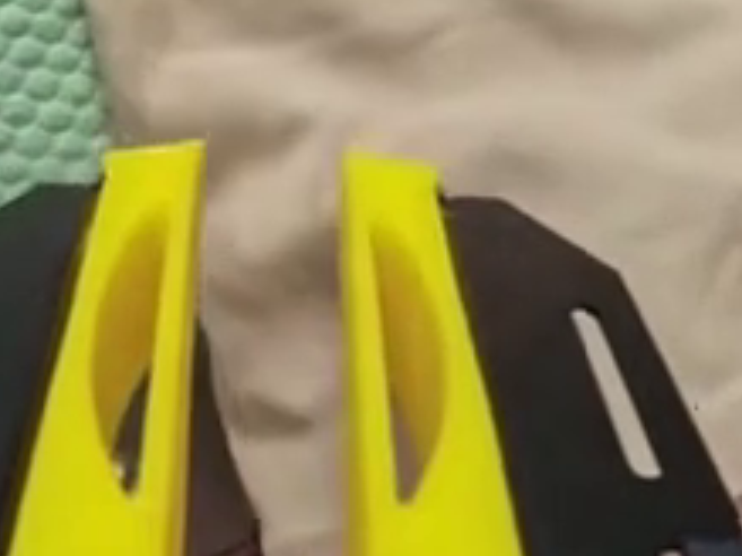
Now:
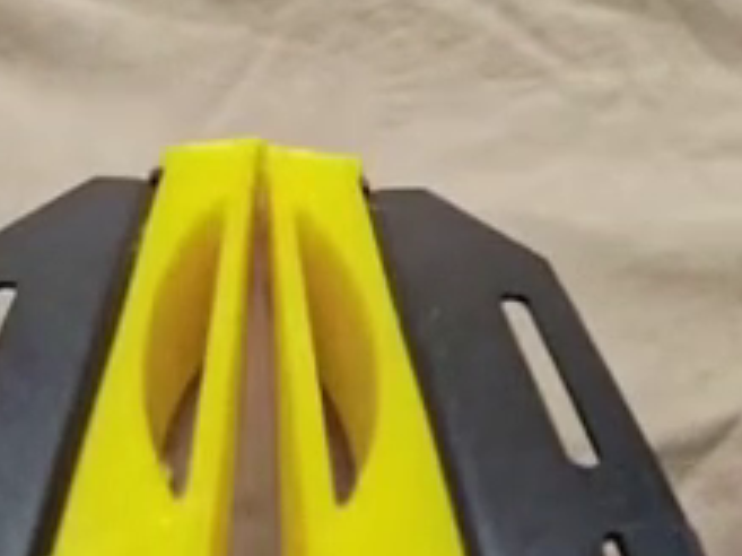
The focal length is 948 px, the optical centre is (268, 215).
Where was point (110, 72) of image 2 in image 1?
[430, 53]
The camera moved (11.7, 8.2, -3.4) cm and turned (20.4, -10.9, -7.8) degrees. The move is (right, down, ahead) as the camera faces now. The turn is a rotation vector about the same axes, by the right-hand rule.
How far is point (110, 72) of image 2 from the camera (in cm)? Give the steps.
In image 1: (430, 53)
Lens distortion: small
Corrected for the turn = (430, 53) rotated by (-20.4, 10.9, 7.8) degrees = (626, 433)
Shift in x = 626 - 110 = 516 px
Pixels from centre = 626 - 268 = 358 px
Depth = (focal length * move right - pixels from centre * move ahead) / shift = (948 * 11.7 - 358 * (-3.4)) / 516 = (11091.6 - (-1217.2)) / 516 = 12308.8 / 516 = 23.9 cm
